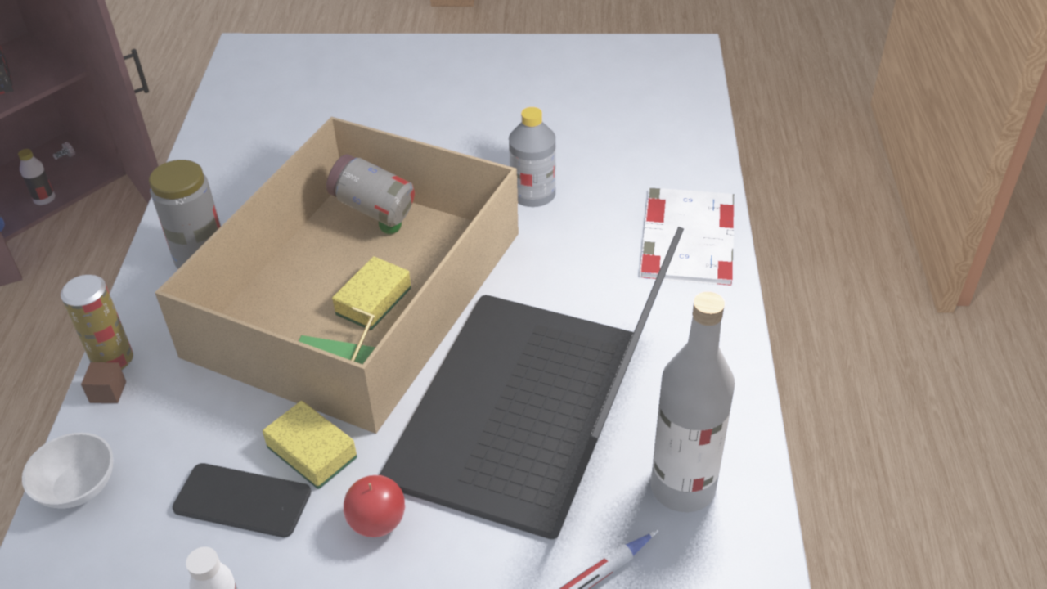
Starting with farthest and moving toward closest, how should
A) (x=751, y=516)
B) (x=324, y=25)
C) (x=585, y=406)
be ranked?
1. (x=324, y=25)
2. (x=585, y=406)
3. (x=751, y=516)

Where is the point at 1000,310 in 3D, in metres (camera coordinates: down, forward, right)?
(0.035, 2.377, 1.037)

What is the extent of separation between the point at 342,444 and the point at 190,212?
0.408m

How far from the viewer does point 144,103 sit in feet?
9.834

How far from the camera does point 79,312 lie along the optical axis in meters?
1.323

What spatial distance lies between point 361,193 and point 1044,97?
1.292 m

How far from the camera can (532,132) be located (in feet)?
5.087

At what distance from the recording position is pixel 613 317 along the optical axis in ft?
4.797

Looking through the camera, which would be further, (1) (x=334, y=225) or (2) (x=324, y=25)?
(2) (x=324, y=25)

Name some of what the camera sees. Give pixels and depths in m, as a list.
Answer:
- bowl (68, 470): 1.297 m
- laptop (516, 412): 1.334 m

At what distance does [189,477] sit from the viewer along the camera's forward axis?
128.2 cm

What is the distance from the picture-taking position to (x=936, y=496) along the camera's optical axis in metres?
2.041

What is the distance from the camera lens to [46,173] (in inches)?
109.04

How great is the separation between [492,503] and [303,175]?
590mm

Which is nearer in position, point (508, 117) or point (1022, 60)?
point (508, 117)

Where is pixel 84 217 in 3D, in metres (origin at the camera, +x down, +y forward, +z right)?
(-0.188, 2.662, -1.068)

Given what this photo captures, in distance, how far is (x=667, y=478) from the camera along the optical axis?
121.4 cm

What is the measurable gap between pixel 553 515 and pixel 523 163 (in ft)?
1.824
